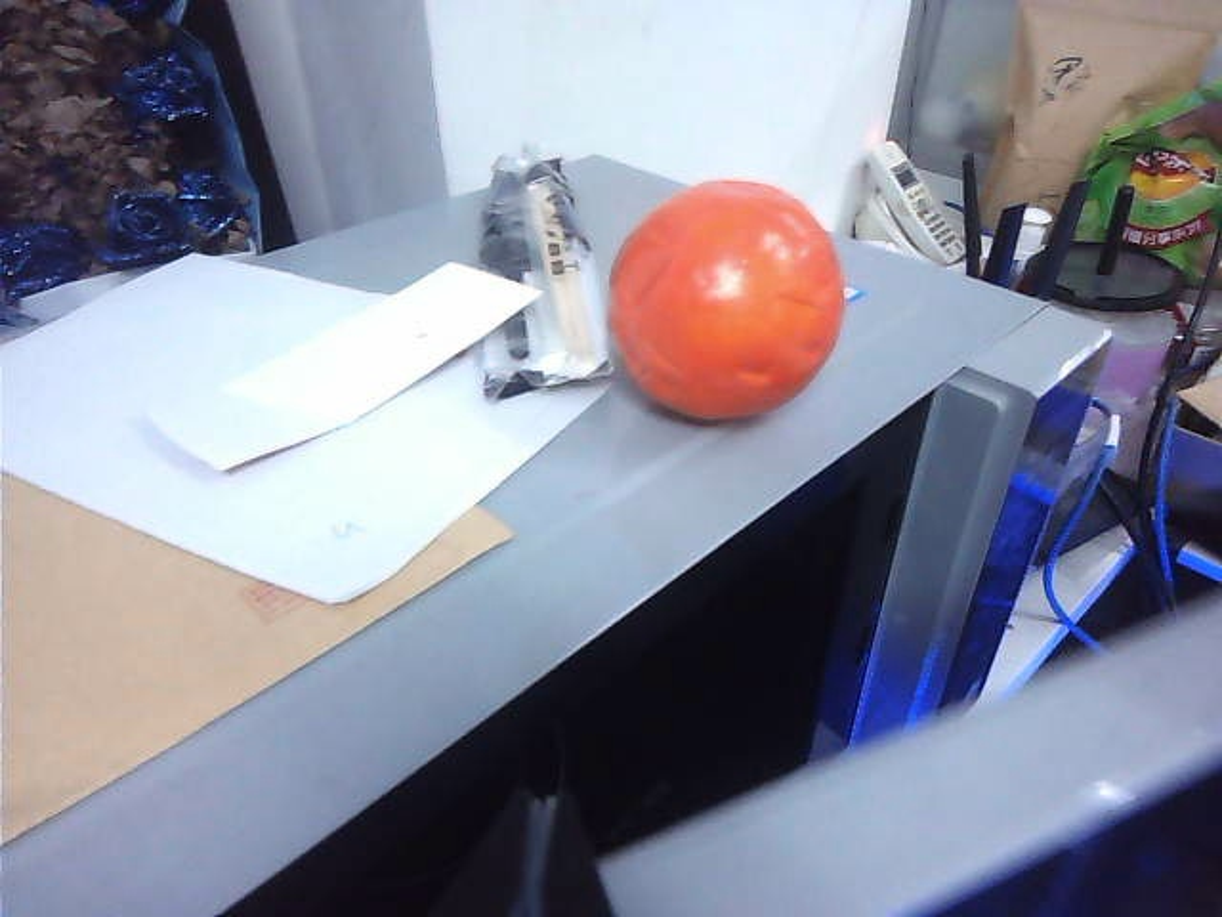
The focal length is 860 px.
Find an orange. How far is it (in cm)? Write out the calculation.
Location: (726, 298)
Opposite edges: (726, 180), (726, 421)
Span in the image = 421 − 180 = 241 px
Real span ≈ 7.5 cm
Depth = focal length × real span / span in the image = 860 × 7.5 / 241 = 26.8 cm
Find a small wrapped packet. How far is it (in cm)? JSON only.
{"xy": [539, 277], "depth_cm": 36.2}
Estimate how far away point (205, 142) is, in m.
0.531
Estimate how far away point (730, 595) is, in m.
0.283
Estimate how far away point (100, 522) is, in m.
0.252
